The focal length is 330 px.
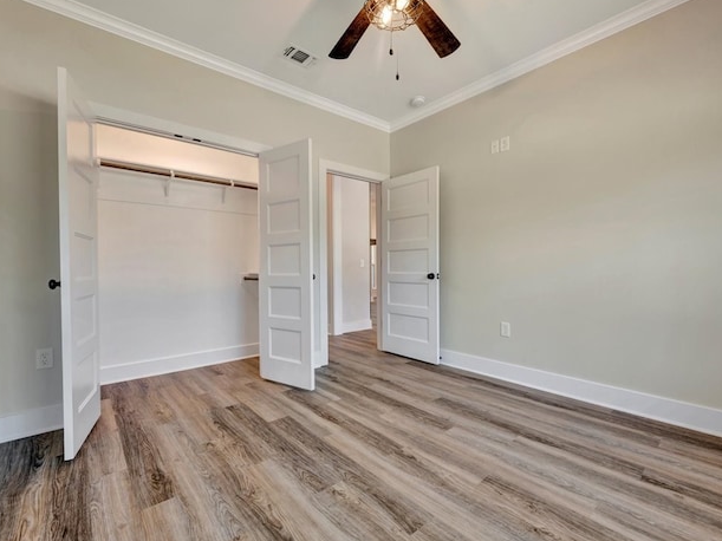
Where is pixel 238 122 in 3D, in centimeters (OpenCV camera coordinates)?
(-110, -133, 295)

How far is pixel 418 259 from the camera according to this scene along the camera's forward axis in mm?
3553

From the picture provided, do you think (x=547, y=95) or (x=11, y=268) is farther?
(x=547, y=95)

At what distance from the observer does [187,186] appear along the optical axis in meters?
3.40

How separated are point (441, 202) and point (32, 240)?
3.33 metres

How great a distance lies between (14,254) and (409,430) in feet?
8.90

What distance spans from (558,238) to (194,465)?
294 cm

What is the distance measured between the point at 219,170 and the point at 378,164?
183 centimetres

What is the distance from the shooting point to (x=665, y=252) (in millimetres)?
2140

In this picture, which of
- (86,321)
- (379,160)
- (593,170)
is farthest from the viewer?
(379,160)

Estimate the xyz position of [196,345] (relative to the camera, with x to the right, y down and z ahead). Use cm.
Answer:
(-171, 78, 347)

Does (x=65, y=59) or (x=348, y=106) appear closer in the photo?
(x=65, y=59)

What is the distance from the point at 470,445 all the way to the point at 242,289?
9.41 feet

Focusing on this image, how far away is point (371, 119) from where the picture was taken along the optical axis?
3835 mm

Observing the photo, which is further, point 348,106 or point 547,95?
point 348,106

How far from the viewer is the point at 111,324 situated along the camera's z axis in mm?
3027

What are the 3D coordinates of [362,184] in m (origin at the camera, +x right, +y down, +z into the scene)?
(0.02, -1.43, 5.45)

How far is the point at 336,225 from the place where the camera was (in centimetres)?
509

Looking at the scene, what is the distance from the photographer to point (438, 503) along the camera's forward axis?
1.46 meters

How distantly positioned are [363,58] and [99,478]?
10.7 feet

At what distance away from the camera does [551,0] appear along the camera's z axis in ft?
6.87

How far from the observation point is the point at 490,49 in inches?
101

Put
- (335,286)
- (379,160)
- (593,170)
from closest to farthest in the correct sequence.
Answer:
(593,170)
(379,160)
(335,286)
